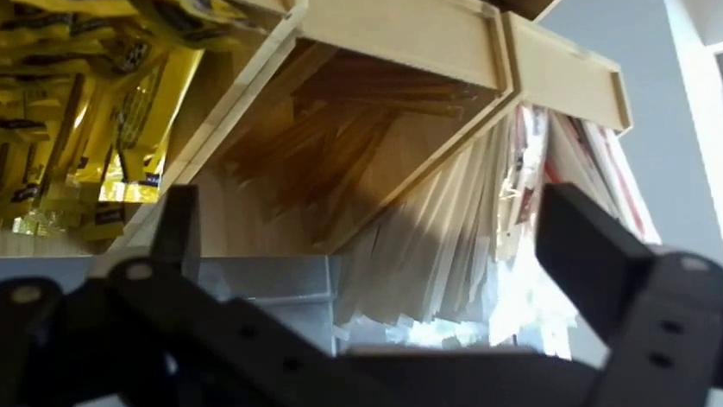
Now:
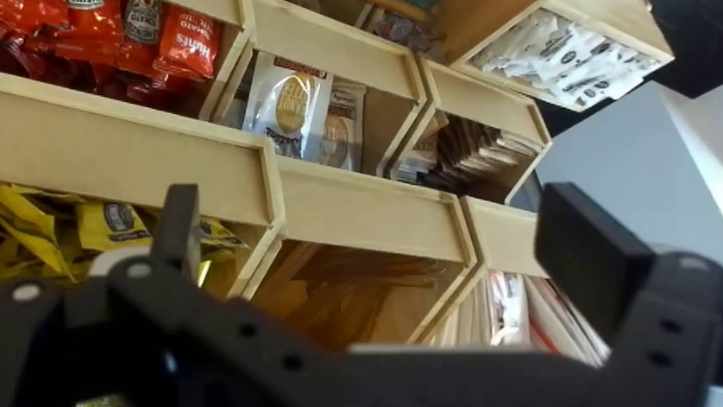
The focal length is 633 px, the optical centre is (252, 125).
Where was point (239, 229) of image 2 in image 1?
[248, 11]
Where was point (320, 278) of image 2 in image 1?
[321, 96]
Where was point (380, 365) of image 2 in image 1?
on the gripper
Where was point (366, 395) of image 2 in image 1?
on the gripper
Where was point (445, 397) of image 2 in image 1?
on the gripper
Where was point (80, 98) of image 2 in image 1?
out of view
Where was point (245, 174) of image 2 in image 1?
out of view
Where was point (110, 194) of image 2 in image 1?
out of view
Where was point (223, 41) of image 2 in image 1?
out of view
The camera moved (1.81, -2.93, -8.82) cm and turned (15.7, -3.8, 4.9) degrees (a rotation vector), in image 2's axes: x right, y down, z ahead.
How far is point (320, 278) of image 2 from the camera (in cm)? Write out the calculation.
In image 1: (321, 96)
Lens distortion: small
With the camera's turn undone = (321, 96) rotated by (-15.7, 3.8, -4.9) degrees = (371, 264)
Disparity in x = 371 - 320 = 51 px
Pixels from centre = 371 - 252 = 119 px
Depth = (focal length × move right - pixels from centre × move ahead) / disparity = (633 × 1.81 - 119 × (-8.82)) / 51 = (1145.73 - (-1049.58)) / 51 = 2195.31 / 51 = 43.0 cm
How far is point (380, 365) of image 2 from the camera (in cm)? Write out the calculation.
In image 1: it moves with the camera, so can't triangulate
Estimated depth ≈ 9.2 cm
